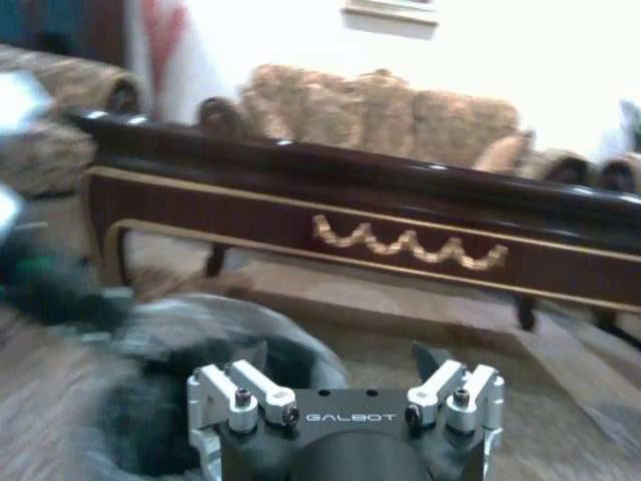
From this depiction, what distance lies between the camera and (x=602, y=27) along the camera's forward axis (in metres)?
2.331

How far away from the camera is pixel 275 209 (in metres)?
0.755

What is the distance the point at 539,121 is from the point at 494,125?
570mm

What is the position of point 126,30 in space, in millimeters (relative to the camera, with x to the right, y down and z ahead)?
(-1587, -1280, 2542)

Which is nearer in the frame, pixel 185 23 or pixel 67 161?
pixel 67 161

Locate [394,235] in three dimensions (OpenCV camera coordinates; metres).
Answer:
(0.158, -0.016, 0.750)

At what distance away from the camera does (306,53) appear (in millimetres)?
2484

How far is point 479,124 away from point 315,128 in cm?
110.3

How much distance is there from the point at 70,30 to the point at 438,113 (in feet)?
8.834

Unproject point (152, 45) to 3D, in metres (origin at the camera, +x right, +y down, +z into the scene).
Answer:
(-1.306, -1.128, 2.411)

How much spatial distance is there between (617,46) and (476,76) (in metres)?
0.982

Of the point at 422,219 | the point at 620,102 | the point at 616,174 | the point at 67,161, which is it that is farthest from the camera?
the point at 620,102

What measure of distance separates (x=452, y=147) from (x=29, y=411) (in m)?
2.249

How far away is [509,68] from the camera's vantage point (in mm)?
2406

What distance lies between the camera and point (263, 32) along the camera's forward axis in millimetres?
2492

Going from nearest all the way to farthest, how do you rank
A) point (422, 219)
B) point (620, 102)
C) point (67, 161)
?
point (422, 219) < point (67, 161) < point (620, 102)

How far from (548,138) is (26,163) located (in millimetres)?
3074

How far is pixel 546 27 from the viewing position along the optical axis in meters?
2.344

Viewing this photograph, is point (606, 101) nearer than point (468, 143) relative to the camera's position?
No

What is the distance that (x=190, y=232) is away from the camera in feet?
2.535

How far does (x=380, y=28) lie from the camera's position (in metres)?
2.430

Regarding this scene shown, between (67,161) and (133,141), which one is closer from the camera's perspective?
(133,141)

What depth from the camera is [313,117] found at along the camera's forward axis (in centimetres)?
212.5
